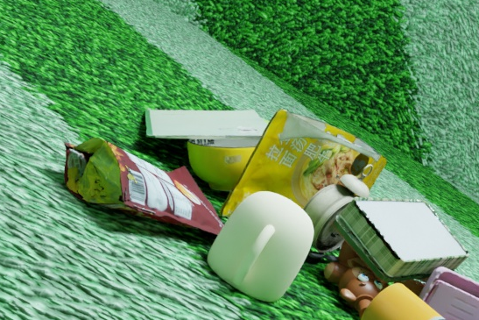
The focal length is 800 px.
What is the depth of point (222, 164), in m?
1.09
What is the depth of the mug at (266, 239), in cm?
86.7
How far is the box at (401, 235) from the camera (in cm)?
108.3
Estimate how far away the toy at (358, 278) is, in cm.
102.3
